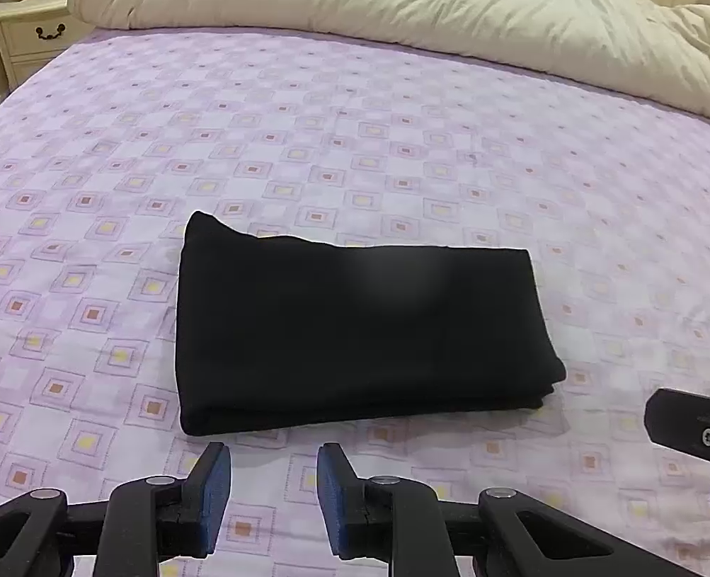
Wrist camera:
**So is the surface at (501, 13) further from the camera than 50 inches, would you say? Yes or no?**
No

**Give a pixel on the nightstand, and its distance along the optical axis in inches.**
(32, 29), 54.9 inches

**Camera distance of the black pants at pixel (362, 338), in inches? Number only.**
16.8

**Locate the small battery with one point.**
No small battery in this image

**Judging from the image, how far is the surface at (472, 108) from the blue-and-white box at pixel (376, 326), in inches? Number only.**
Not in the image

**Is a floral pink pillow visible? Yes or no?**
No

